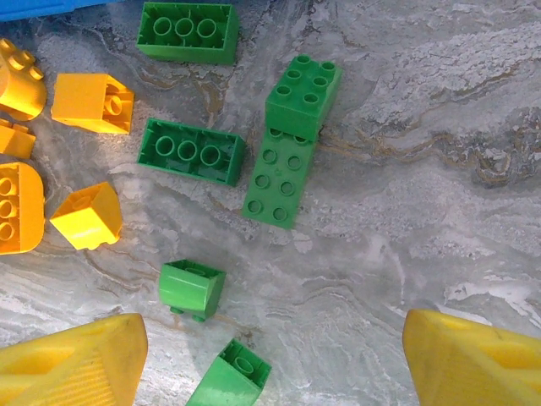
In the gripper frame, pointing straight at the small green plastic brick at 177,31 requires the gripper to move up.
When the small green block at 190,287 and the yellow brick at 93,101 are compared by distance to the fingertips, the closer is the small green block.
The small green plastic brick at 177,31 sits 205mm from the gripper's fingertips.
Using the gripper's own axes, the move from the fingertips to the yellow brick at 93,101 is 117mm left, 41mm up and 153mm forward.
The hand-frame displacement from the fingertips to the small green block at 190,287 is 48mm left, 55mm down and 85mm forward.
